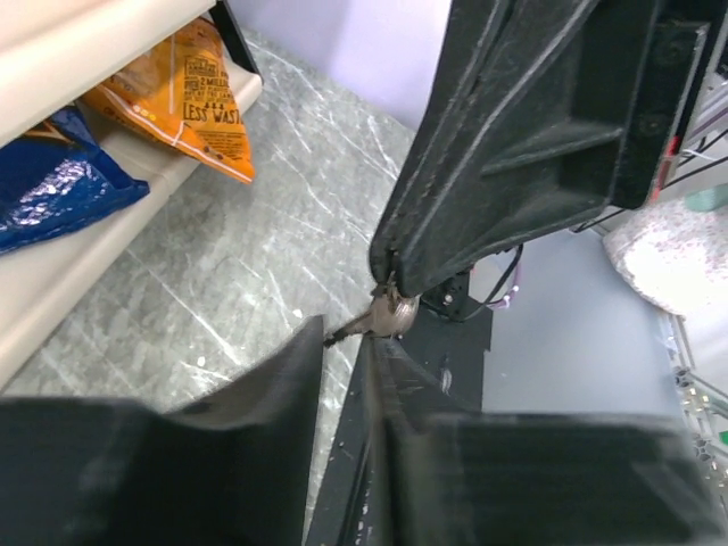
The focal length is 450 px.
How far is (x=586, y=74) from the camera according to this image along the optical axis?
122 millimetres

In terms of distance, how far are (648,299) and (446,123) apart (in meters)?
0.866

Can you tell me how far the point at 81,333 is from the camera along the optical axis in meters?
0.344

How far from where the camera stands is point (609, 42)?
0.377 ft

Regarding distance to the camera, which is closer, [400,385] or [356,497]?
[400,385]

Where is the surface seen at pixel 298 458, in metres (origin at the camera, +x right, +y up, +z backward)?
(-0.013, -0.036, -0.087)

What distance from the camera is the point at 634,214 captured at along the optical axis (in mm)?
785

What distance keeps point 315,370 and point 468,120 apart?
0.071 metres

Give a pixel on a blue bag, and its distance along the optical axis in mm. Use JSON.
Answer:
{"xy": [57, 182], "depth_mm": 327}

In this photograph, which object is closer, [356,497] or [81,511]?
[81,511]

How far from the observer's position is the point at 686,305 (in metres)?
0.792

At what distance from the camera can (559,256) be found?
74.3cm

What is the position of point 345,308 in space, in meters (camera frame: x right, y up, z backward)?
(-0.018, -0.035, -0.479)

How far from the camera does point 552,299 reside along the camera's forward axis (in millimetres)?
667

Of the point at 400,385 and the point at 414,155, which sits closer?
the point at 400,385

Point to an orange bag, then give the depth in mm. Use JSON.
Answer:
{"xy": [193, 102], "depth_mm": 437}

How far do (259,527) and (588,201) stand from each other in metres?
0.124

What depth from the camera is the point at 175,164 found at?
43.6cm

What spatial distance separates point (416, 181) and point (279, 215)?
0.414 meters

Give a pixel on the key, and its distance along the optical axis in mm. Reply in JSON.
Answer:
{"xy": [386, 317], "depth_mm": 123}
